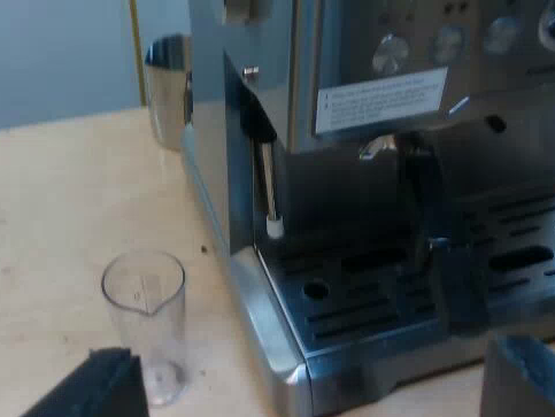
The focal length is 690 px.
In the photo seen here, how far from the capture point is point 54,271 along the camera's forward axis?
1.931ft

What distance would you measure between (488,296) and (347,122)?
225mm

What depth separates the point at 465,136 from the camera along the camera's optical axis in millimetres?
537

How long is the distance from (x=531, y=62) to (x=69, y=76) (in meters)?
0.92

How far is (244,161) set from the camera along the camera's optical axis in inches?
19.27

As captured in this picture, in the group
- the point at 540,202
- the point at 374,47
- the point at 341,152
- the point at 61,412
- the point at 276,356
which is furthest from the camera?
the point at 540,202

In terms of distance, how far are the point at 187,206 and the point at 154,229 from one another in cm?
4.1

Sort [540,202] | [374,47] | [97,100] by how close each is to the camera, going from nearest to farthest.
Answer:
[374,47]
[540,202]
[97,100]

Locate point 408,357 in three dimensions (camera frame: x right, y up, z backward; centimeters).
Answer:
(9.0, -10.3, -47.3)

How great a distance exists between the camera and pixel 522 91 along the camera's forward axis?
0.38 meters

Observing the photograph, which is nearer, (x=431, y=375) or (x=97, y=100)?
(x=431, y=375)

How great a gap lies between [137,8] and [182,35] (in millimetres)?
487

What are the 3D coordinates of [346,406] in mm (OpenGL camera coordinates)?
(48, -138, -479)

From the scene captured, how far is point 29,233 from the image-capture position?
62.2 centimetres

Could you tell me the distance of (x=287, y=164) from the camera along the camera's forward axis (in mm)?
487

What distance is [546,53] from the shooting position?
1.201ft

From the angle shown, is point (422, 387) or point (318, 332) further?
point (422, 387)

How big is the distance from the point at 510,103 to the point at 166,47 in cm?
39.3

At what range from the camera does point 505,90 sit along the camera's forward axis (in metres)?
0.37

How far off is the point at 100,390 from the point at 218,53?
0.38 m

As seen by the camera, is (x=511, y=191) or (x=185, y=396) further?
(x=511, y=191)

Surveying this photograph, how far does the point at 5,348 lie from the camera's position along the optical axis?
530mm

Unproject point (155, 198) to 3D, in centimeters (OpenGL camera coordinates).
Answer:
(-11.4, 1.0, -66.0)
